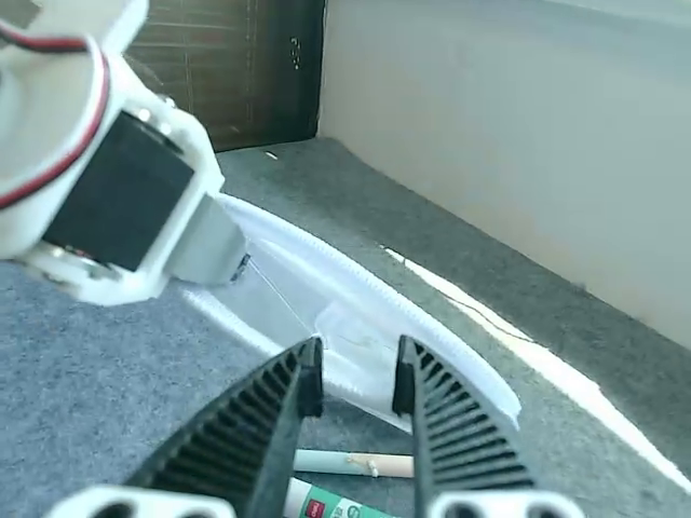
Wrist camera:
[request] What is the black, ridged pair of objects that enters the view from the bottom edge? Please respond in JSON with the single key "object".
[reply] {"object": "gripper fingers"}
[request] Distance, the green-and-white tube at <325, 502> to the pale stick at <356, 465> (cm)?
[reply] ~3.5 cm
[request] For this image, determine the depth of the pale stick at <356, 465>. (Unit: cm)
[reply] ~28.9 cm
[request] what is distance of the point at <147, 338> to the camera
(Unit: cm)
[reply] ~37.2 cm
[request] please estimate depth for the green-and-white tube at <325, 502>
(Unit: cm)
[reply] ~25.9 cm
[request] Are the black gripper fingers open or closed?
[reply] The black gripper fingers are open, with a gap between their tips.
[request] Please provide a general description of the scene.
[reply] The photo shows a grey, felt-like surface beside a pale wall, with a white robotic arm segment bearing a black box and red, black and white wires at the left. A white mesh-like item with a raised rim lies on the surface beyond a pair of black, ridged gripper fingers. Near the fingers are a slender pale green and pinkish item and a white and green object, while a strip of bright light falls across the surface at the right.
